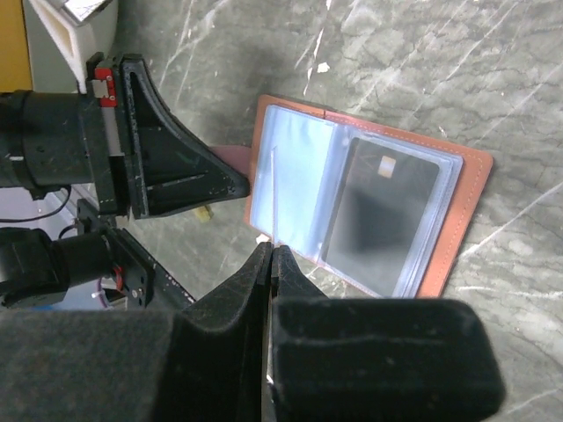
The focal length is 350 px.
1. farther from camera: the surface at (537,406) than the surface at (152,272)? Yes or no?
No.
2. The surface at (331,34) is how far from the camera?
Approx. 8.4 inches.
3. Taking depth into account, what's the distance between the surface at (463,156) and the surface at (462,126)?
Approx. 0.6 inches.
4. How far is the surface at (537,406) from the surface at (37,262)?
Approx. 17.6 inches.
5. Tell me the distance from the viewpoint to the surface at (491,407).
Approx. 1.1 inches.
6. is the camera less than 7 inches away from the surface at (37,262)
Yes or no?
No.
7. Can you measure the surface at (152,272) to the surface at (491,407)?
Approx. 16.7 inches.
